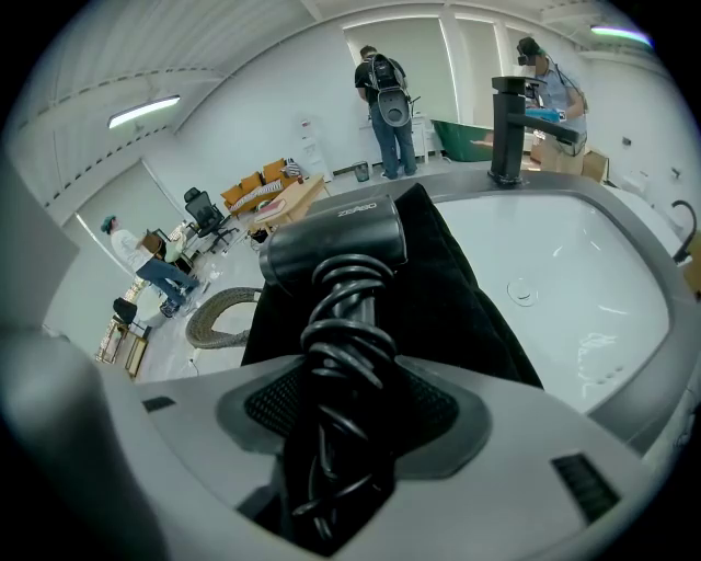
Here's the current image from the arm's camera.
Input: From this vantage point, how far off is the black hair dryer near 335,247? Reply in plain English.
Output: The camera sees the black hair dryer near 335,247 at a depth of 0.12 m.
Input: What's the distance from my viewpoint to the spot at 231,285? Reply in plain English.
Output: The distance between the lens and the spot at 231,285 is 1.77 m.
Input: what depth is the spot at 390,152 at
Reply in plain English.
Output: Looking through the camera, the spot at 390,152 is about 1.87 m away.
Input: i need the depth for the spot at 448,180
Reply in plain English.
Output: The camera is separated from the spot at 448,180 by 0.26 m.
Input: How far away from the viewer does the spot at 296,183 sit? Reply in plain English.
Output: The spot at 296,183 appears at a camera distance of 1.79 m.
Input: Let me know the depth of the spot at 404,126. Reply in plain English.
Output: The depth of the spot at 404,126 is 1.58 m.
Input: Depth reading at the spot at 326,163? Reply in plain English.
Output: The spot at 326,163 appears at a camera distance of 2.77 m.
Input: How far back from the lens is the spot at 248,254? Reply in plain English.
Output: By my estimate, the spot at 248,254 is 2.08 m from the camera.
